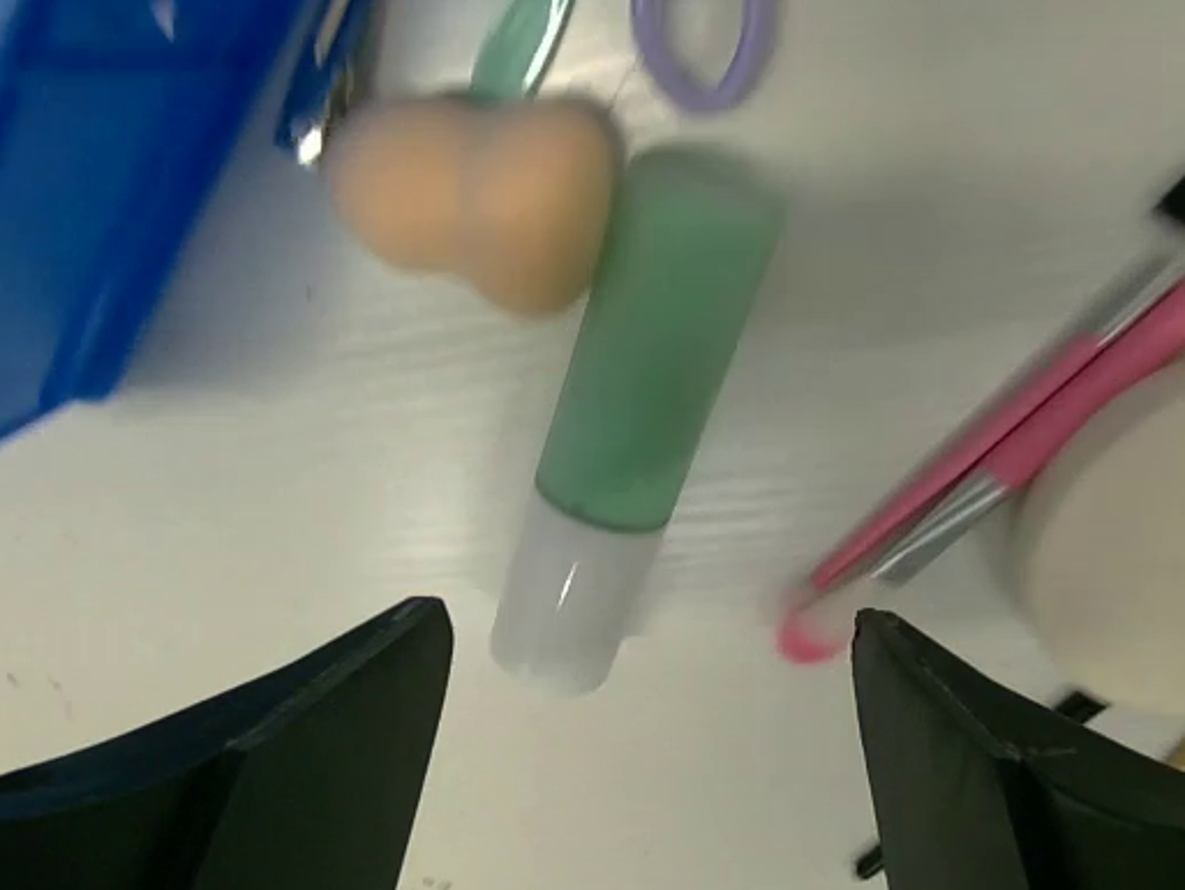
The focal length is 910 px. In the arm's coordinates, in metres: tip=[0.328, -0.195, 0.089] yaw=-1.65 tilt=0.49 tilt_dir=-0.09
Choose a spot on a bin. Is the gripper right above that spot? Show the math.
Bin: at (82, 169)
Where the gripper would land: (653, 521)
Gap right in the image ≈ -0.089 m
Gap up in the image ≈ 0.069 m
Image right, in the arm's axes = (cos(yaw), sin(yaw)) = (cos(-1.65), sin(-1.65)) = (-0.079, -0.997)
Image up, in the arm's axes = (-sin(yaw), cos(yaw)) = (0.997, -0.079)
Move = gap right · image right + gap up · image up = -0.089 · (-0.079, -0.997) + 0.069 · (0.997, -0.079) = (0.076, 0.083) m
New position = tip + move = (0.328, -0.195) + (0.076, 0.083) = (0.404, -0.112) m
Length of the move = √(0.076² + 0.083²) = 0.113 m
Lined up (within 0.02 m)? 0.113 ≥ 0.02, so no
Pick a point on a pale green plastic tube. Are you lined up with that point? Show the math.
Pale green plastic tube: at (654, 366)
Where the gripper would land: (653, 521)
Gap right in the image ≈ 0.000 m
Gap up in the image ≈ 0.033 m
Image right, in the arm's axes = (cos(yaw), sin(yaw)) = (cos(-1.65), sin(-1.65)) = (-0.079, -0.997)
Image up, in the arm's axes = (-sin(yaw), cos(yaw)) = (0.997, -0.079)
Move = gap right · image right + gap up · image up = 0.000 · (-0.079, -0.997) + 0.033 · (0.997, -0.079) = (0.033, -0.003) m
New position = tip + move = (0.328, -0.195) + (0.033, -0.003) = (0.361, -0.198) m
Length of the move = √(0.033² + (-0.003)²) = 0.033 m
Lined up (within 0.02 m)? 0.033 ≥ 0.02, so no
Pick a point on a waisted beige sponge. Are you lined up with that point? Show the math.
Waisted beige sponge: at (470, 193)
Where the gripper would land: (653, 521)
Gap right in the image ≈ -0.032 m
Gap up in the image ≈ 0.065 m
Image right, in the arm's axes = (cos(yaw), sin(yaw)) = (cos(-1.65), sin(-1.65)) = (-0.079, -0.997)
Image up, in the arm's axes = (-sin(yaw), cos(yaw)) = (0.997, -0.079)
Move = gap right · image right + gap up · image up = -0.032 · (-0.079, -0.997) + 0.065 · (0.997, -0.079) = (0.067, 0.027) m
New position = tip + move = (0.328, -0.195) + (0.067, 0.027) = (0.395, -0.168) m
Length of the move = √(0.067² + 0.027²) = 0.072 m
Lined up (within 0.02 m)? 0.072 ≥ 0.02, so no
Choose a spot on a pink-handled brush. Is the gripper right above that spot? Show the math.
Pink-handled brush: at (1049, 410)
Where the gripper would land: (653, 521)
Gap right in the image ≈ 0.087 m
Gap up in the image ≈ 0.020 m
Image right, in the arm's axes = (cos(yaw), sin(yaw)) = (cos(-1.65), sin(-1.65)) = (-0.079, -0.997)
Image up, in the arm's axes = (-sin(yaw), cos(yaw)) = (0.997, -0.079)
Move = gap right · image right + gap up · image up = 0.087 · (-0.079, -0.997) + 0.020 · (0.997, -0.079) = (0.013, -0.088) m
New position = tip + move = (0.328, -0.195) + (0.013, -0.088) = (0.341, -0.283) m
Length of the move = √(0.013² + (-0.088)²) = 0.089 m
Lined up (within 0.02 m)? 0.089 ≥ 0.02, so no
